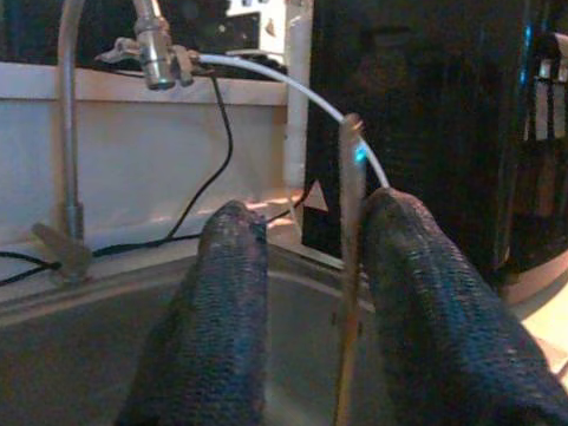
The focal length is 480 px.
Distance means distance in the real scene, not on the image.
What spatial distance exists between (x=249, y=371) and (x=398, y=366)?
0.025m

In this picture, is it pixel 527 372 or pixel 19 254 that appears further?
pixel 19 254

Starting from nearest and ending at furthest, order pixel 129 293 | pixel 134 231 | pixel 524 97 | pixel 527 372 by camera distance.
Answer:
pixel 527 372 → pixel 524 97 → pixel 129 293 → pixel 134 231

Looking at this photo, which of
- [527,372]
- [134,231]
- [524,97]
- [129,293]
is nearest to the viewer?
[527,372]

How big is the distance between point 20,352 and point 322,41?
1.609ft

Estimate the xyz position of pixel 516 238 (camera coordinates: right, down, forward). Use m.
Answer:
(0.250, 0.028, 0.520)

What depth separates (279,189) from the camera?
0.815 m

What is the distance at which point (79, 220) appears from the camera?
51.4cm

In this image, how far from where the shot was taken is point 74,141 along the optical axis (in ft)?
1.609

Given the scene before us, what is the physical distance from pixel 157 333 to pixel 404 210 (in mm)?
48

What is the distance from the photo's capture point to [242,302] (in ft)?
0.229

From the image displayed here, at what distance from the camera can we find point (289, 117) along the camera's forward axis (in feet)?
2.234

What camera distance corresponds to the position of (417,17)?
508mm

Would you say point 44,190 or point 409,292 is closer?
point 409,292

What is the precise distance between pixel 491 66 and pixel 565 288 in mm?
306

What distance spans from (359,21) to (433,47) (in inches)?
4.20

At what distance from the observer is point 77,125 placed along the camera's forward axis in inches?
21.43

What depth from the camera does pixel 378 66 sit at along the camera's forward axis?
55.7cm

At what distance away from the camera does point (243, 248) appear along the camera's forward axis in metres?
0.084

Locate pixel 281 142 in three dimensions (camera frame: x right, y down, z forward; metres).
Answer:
(-0.004, -0.117, 0.791)

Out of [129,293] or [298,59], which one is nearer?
[129,293]

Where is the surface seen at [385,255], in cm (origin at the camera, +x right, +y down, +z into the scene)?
(1.8, 0.7, 8.4)

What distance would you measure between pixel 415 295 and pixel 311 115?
58.7 cm
